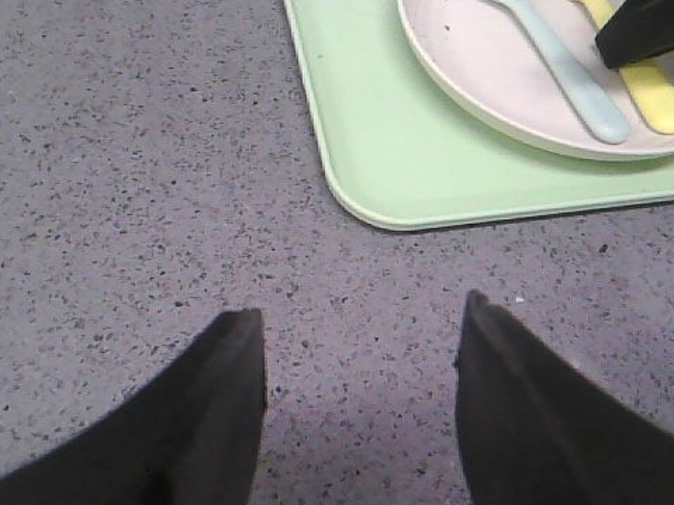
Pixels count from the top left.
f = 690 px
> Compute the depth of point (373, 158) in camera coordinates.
From where the picture was taken, point (373, 158) is about 33.1 centimeters away.
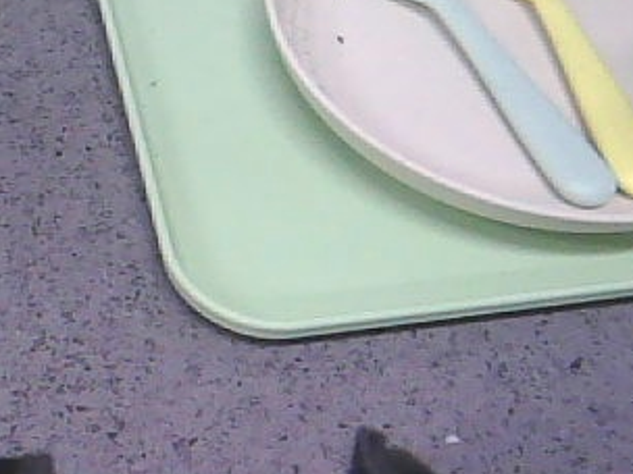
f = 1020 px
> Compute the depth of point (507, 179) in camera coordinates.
From where the picture was taken, point (507, 179) is about 37.1 centimeters away.
